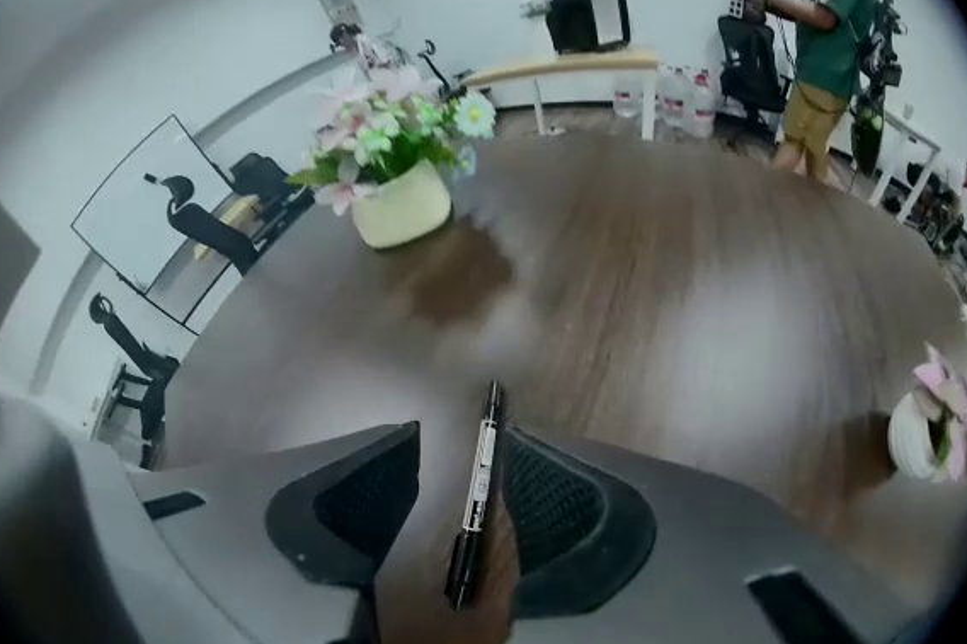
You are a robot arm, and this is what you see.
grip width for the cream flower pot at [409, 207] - 7.3 cm.
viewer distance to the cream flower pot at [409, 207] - 28.2 cm.
